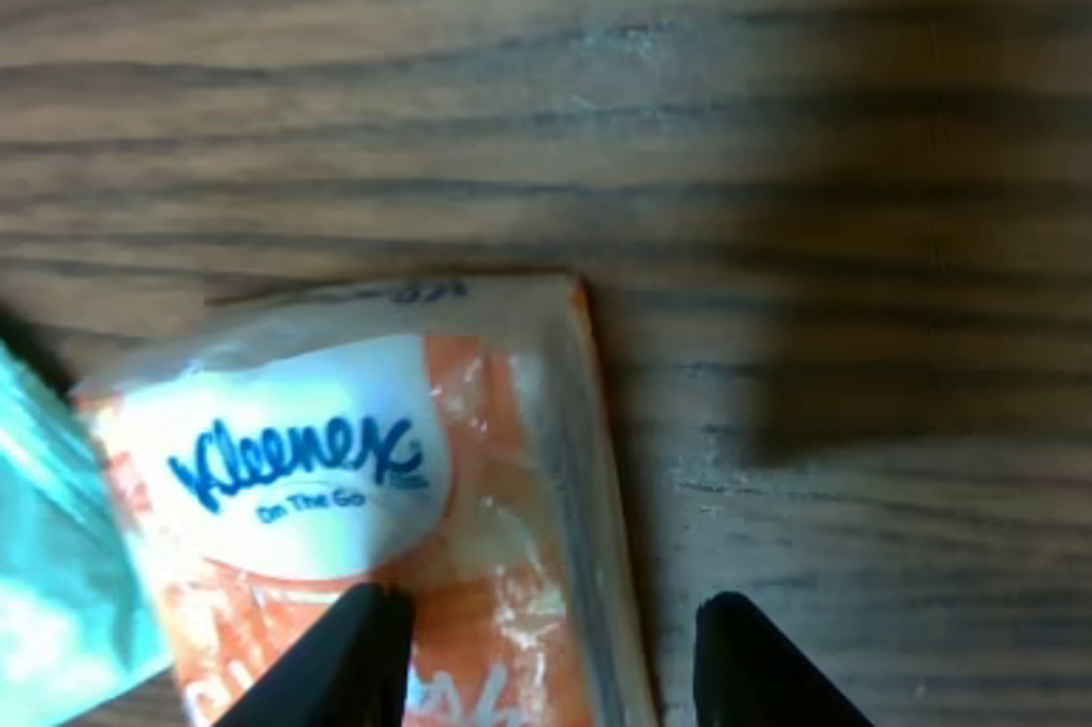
### Width across the white label seen at (287, 448), please.
A. 4.2cm B. 2.4cm
B. 2.4cm

### Distance between the white label seen at (287, 448) and the orange packet seen at (349, 442) please
0.7cm.

